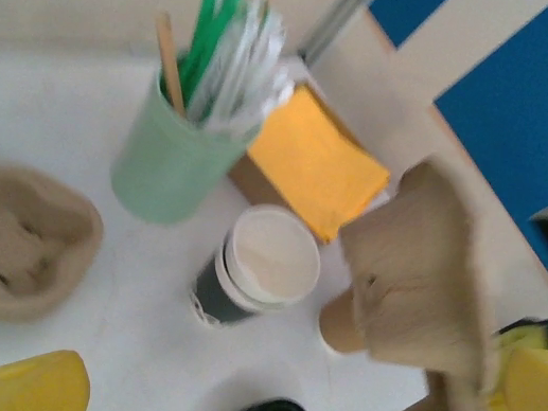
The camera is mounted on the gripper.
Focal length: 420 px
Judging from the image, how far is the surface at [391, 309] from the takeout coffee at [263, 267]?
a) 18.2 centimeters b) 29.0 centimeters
a) 18.2 centimeters
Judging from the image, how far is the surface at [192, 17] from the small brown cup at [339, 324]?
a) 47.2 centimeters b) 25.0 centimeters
a) 47.2 centimeters
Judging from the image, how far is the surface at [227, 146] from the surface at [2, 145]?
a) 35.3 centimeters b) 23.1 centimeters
b) 23.1 centimeters
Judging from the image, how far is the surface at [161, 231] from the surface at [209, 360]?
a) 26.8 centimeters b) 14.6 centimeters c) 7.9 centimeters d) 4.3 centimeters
b) 14.6 centimeters
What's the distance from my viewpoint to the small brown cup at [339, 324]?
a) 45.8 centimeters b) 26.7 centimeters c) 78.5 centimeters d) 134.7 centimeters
a) 45.8 centimeters
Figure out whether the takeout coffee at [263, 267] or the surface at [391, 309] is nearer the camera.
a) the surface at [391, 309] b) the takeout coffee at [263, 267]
a) the surface at [391, 309]
